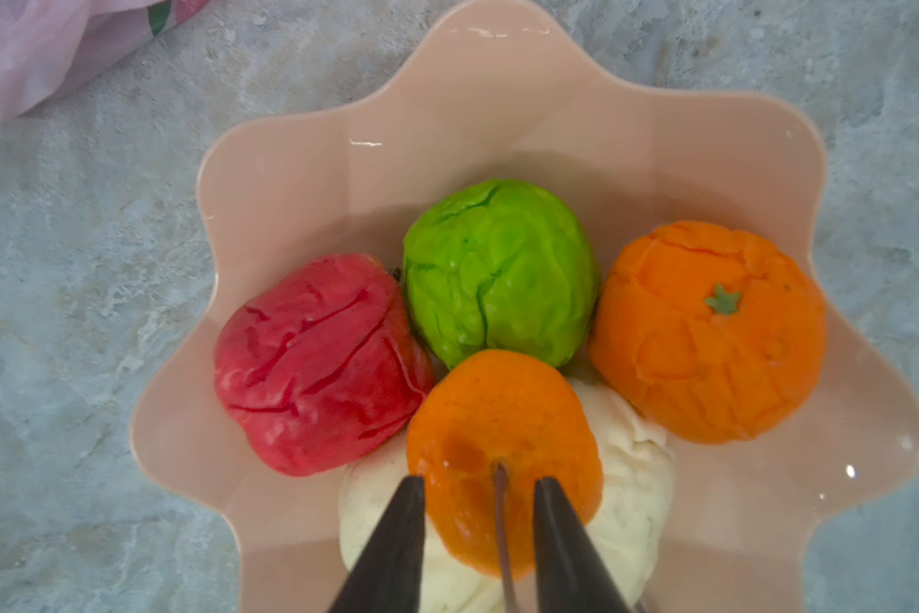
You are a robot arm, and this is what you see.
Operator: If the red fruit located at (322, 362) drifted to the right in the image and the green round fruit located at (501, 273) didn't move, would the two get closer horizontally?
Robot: yes
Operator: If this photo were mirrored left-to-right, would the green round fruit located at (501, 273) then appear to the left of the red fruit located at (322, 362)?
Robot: yes
